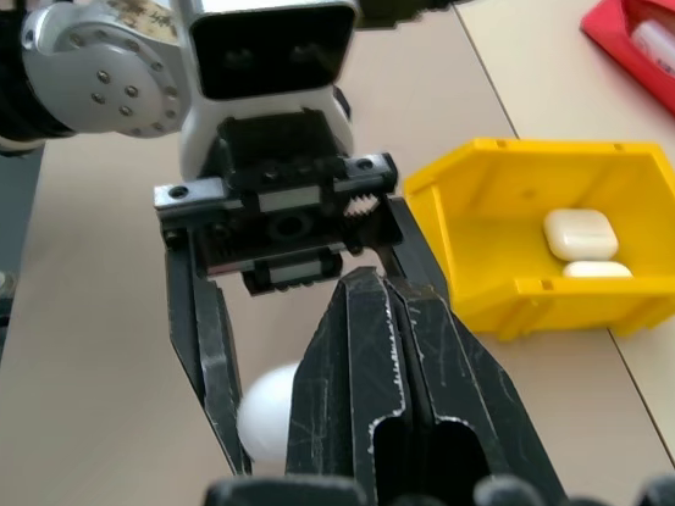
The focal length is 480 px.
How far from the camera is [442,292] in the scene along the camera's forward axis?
0.14 meters

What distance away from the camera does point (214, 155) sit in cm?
15.7

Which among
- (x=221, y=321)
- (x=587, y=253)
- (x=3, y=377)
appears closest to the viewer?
(x=221, y=321)

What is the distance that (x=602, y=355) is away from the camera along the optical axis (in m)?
0.31

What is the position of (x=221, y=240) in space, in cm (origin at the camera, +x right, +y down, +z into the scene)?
(-3.7, -0.4, 15.3)

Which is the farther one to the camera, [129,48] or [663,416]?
[663,416]

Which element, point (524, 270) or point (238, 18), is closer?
point (238, 18)

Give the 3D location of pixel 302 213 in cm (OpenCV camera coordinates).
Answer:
(-1.1, -1.2, 15.3)

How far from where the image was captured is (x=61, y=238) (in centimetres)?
31.2

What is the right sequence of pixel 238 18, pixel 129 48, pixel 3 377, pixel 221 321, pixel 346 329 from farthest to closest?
pixel 3 377, pixel 129 48, pixel 221 321, pixel 238 18, pixel 346 329

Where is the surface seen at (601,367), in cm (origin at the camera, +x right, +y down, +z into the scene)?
(17.5, 7.6, 30.9)

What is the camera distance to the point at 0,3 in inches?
8.36

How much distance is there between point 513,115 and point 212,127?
357 mm

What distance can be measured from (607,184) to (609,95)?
0.18 m

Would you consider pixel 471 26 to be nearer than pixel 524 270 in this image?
No

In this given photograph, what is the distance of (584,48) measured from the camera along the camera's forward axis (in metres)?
0.50

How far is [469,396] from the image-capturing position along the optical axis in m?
0.06

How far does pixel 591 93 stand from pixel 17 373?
52.9 cm

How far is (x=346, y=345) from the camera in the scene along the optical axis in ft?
0.22

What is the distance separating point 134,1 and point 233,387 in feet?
0.55

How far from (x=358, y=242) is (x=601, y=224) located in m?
0.26

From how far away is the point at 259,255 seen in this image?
156 mm
